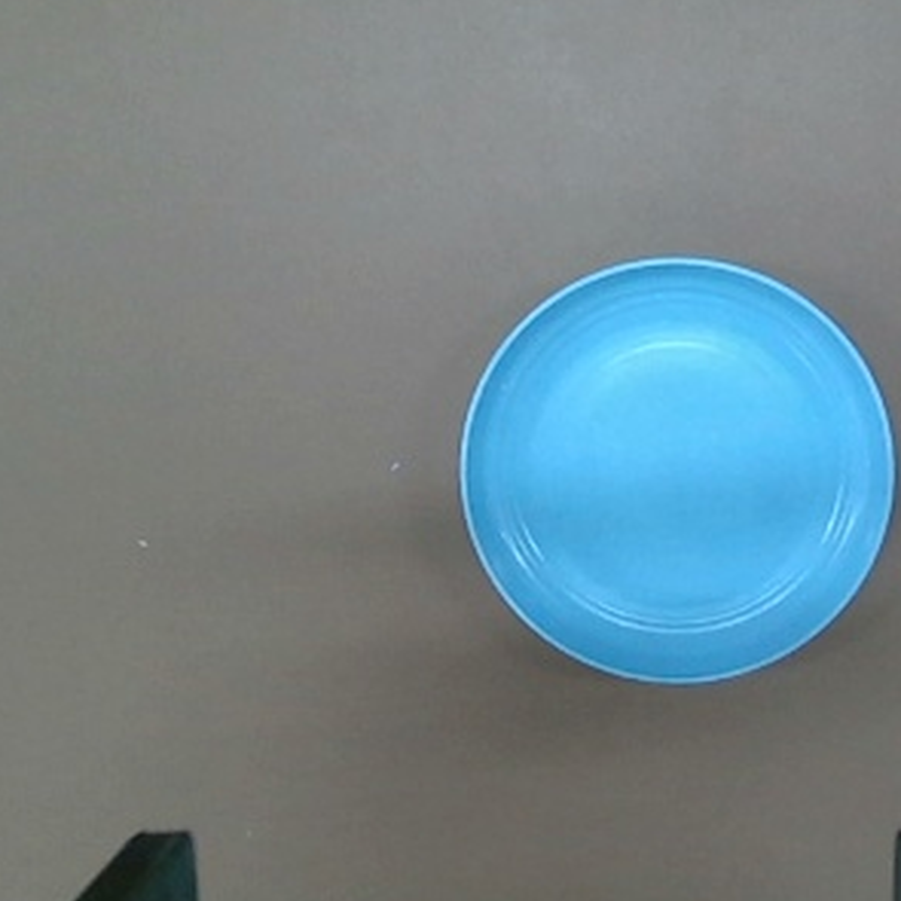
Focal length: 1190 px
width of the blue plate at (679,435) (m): 0.197
